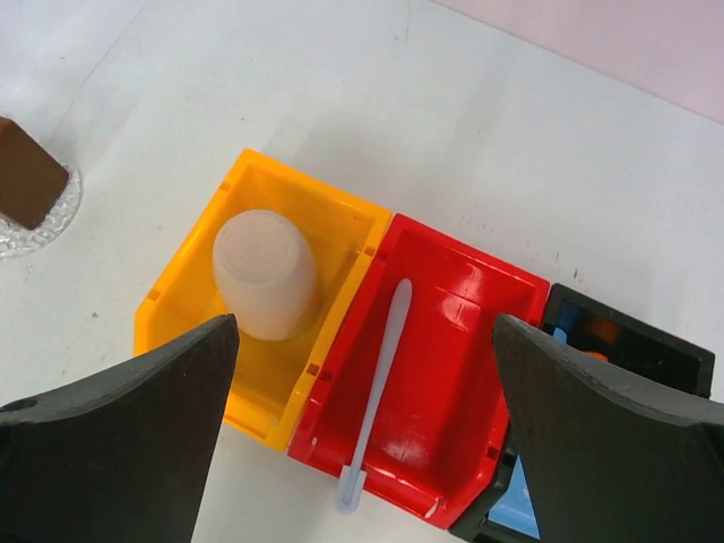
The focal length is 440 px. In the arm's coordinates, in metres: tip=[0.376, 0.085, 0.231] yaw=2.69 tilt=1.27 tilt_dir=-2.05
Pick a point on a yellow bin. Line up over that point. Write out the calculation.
Yellow bin: at (343, 226)
Spot straight below the gripper: (343, 395)
Error right in the image ~ -0.004 m
Error up in the image ~ 0.123 m
Image right, in the arm's axes = (cos(yaw), sin(yaw)) = (cos(2.69), sin(2.69)) = (-0.900, 0.436)
Image up, in the arm's axes = (-sin(yaw), cos(yaw)) = (-0.436, -0.900)
Move = error right * image right + error up * image up = -0.004 * (-0.900, 0.436) + 0.123 * (-0.436, -0.900) = (-0.050, -0.112) m
New position = tip + move = (0.376, 0.085) + (-0.050, -0.112) = (0.326, -0.027) m
Distance to move = sqrt((-0.050)**2 + (-0.112)**2) = 0.123 m
Lined up before moving (within 0.02 m)? 0.123 >= 0.02, so no
